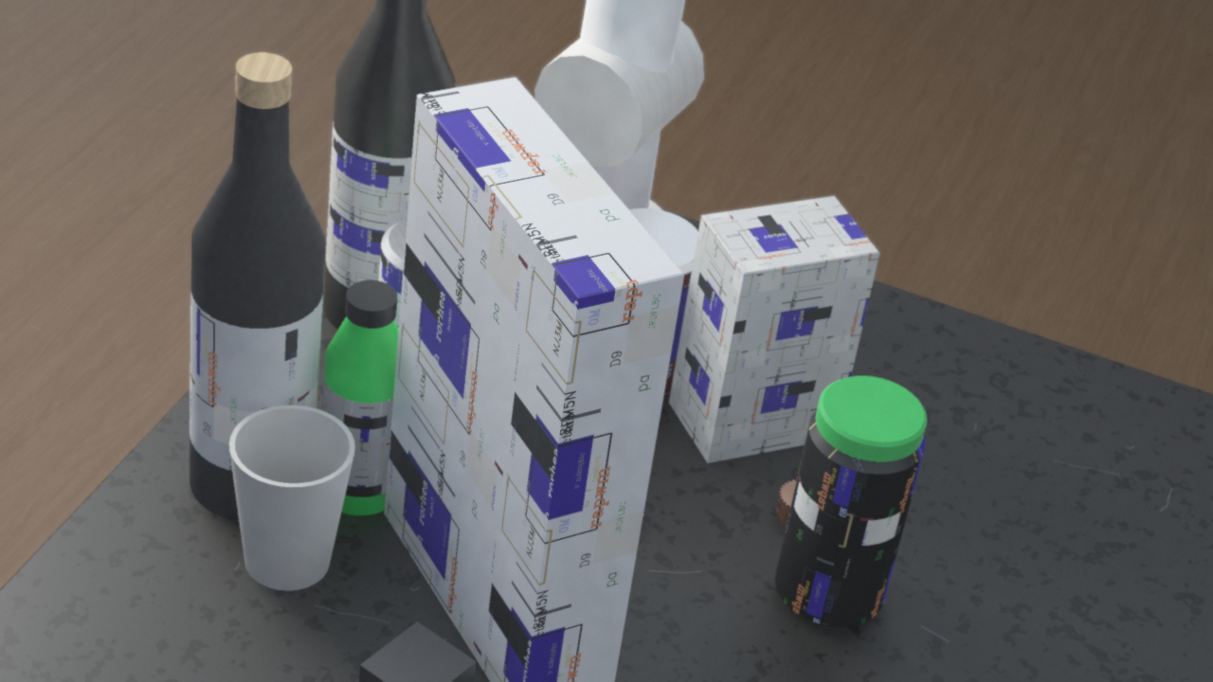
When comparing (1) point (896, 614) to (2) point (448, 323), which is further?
(1) point (896, 614)

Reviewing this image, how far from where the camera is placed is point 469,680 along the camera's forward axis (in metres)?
1.310

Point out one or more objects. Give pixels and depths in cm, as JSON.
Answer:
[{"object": "cup", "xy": [290, 512], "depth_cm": 132.5}]

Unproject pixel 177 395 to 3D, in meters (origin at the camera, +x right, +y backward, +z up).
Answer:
(-0.454, -2.462, -0.058)

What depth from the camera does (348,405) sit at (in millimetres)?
1380

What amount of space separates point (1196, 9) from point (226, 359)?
2.378 meters

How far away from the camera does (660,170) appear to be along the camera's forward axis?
114.39 inches

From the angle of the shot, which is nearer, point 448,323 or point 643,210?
point 448,323

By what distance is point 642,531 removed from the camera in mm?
1451

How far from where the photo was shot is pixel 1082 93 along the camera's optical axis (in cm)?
317.4

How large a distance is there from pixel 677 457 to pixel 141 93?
62.04 inches

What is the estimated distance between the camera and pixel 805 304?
4.763ft

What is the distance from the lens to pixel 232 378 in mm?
1348

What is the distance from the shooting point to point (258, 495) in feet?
4.333

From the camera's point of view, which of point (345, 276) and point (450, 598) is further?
point (345, 276)

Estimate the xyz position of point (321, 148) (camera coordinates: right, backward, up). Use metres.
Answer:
(-0.350, -2.856, 0.237)

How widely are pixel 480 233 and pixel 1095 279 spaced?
1.746 metres

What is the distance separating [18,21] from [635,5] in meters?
1.703
